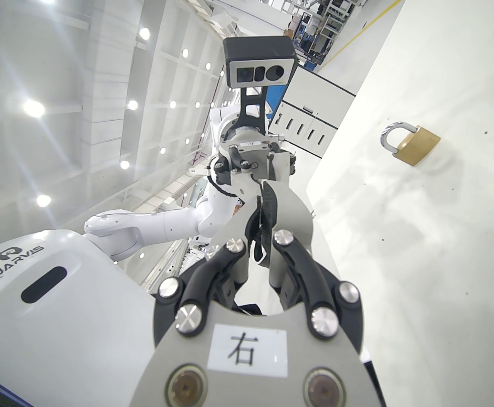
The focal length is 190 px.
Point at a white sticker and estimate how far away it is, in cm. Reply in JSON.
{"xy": [239, 349], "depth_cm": 5.8}
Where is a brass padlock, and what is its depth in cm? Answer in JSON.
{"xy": [417, 144], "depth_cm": 23.6}
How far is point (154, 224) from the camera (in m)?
0.541
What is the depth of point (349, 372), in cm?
5.2
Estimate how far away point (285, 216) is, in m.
0.112
